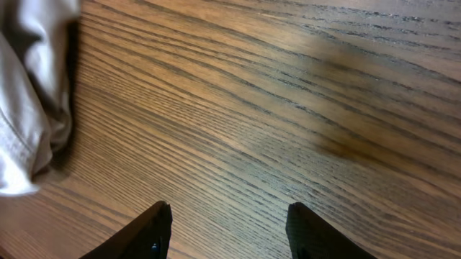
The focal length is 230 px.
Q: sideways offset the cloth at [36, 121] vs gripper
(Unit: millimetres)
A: 134 mm left
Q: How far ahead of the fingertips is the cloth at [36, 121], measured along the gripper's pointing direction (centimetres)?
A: 7.6 cm
